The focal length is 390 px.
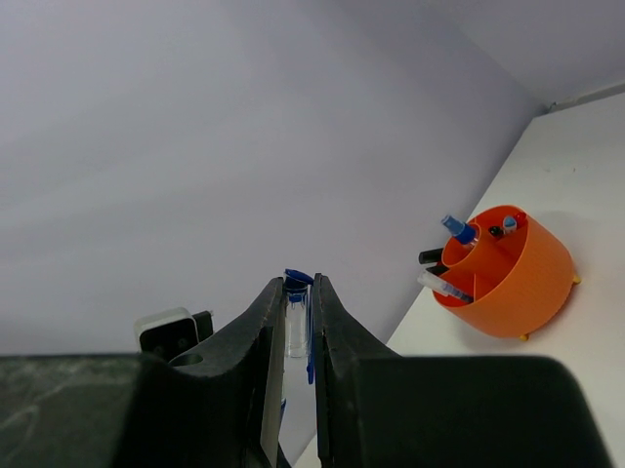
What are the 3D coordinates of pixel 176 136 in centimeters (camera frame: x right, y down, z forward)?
(-23.0, -16.9, 64.2)

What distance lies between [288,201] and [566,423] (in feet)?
2.175

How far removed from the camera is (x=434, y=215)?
0.734 meters

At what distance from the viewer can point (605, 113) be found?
0.558m

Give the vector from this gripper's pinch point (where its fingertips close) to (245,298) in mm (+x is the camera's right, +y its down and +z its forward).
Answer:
(-117, 91, 537)

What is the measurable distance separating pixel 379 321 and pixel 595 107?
1.628 ft

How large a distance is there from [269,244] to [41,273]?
1.219ft

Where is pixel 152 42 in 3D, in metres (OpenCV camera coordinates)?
(-0.263, -0.318, 0.623)

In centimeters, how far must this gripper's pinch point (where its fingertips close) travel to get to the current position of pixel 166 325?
17.7

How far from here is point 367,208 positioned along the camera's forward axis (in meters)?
0.711

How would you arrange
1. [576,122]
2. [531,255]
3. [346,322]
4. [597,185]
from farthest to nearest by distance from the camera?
1. [576,122]
2. [597,185]
3. [531,255]
4. [346,322]

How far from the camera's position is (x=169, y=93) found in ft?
2.081

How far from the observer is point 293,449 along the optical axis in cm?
73.0

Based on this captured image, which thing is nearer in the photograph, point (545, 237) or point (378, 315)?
point (545, 237)

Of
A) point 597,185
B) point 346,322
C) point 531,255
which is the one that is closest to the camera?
point 346,322

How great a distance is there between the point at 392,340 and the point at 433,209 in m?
0.259

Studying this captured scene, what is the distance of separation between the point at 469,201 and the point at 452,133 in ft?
0.441

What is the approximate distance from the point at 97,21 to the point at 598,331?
79.6cm

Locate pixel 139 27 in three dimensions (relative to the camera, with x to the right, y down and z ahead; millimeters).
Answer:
(-283, -339, 618)

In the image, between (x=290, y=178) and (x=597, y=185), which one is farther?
(x=290, y=178)

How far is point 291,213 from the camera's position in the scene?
68.8cm

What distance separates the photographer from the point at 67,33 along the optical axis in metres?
0.601

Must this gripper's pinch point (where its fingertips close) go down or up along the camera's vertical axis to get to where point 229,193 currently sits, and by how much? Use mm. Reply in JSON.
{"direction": "up", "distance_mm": 94}

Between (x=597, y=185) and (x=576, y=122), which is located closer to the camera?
(x=597, y=185)

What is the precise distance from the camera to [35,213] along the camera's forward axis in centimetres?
61.1

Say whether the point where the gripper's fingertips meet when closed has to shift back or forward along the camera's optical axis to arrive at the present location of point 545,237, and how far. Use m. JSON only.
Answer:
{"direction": "forward", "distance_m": 0.262}

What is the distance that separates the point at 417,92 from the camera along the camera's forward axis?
27.92 inches
